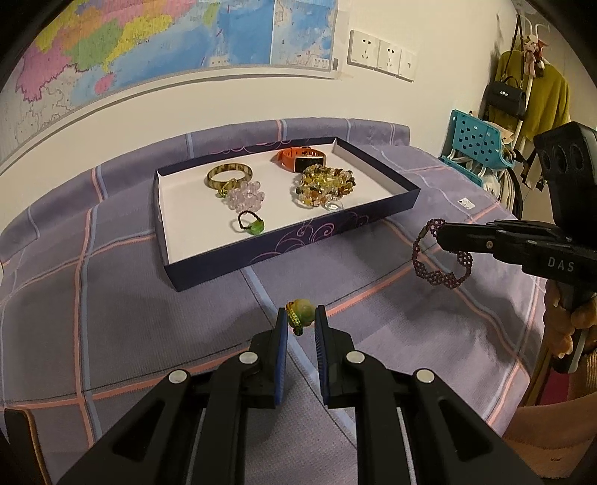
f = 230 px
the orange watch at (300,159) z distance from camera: 29.2 centimeters.
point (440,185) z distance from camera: 34.9 centimeters.
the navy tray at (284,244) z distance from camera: 19.4 centimeters.
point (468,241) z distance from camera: 12.7 centimeters.
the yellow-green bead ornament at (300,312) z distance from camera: 12.3 centimeters.
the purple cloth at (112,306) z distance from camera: 14.3 centimeters.
